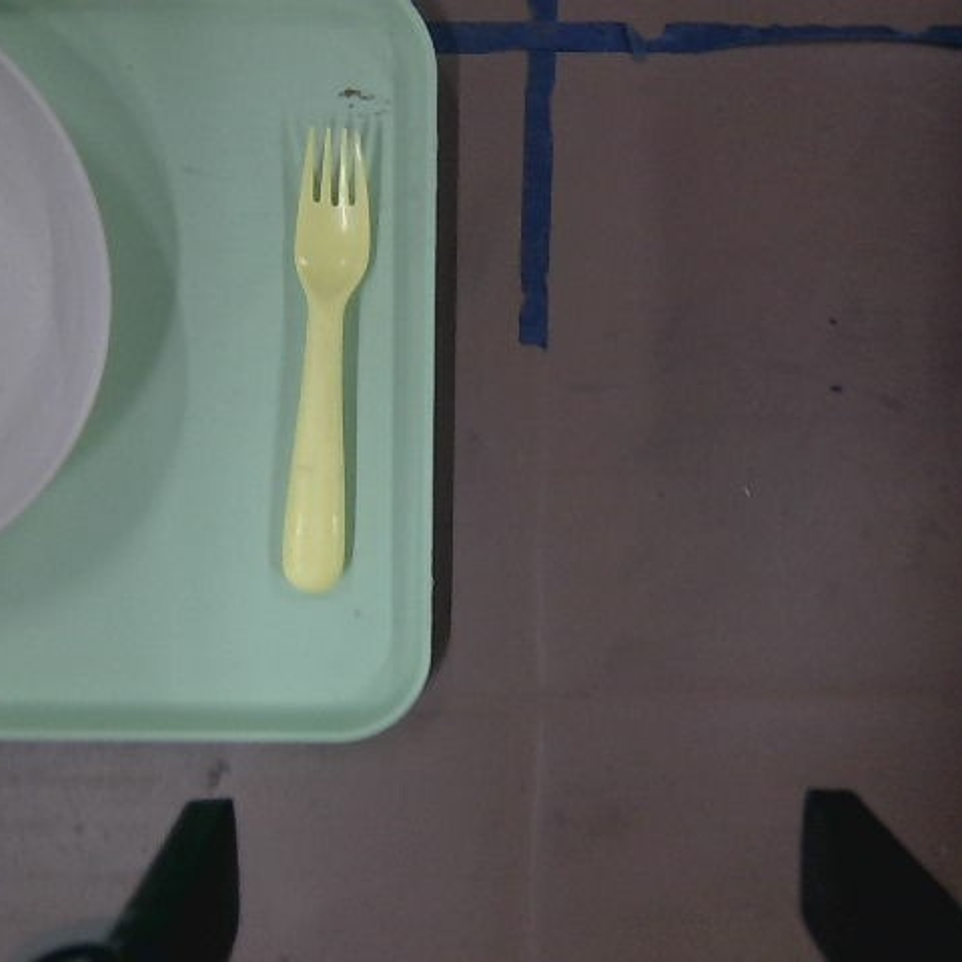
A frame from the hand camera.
Query: What's the approach-axis offset to the mint-green tray located at (131, 612) from the fingertips, in cm?
Result: 17.9cm
Query: Say whether the fork located at (331, 235) is left of the gripper. (Y/N)
Result: Y
Query: For the tool to point directly at the fork located at (331, 235), does it move up or down in the camera picture?
Result: up
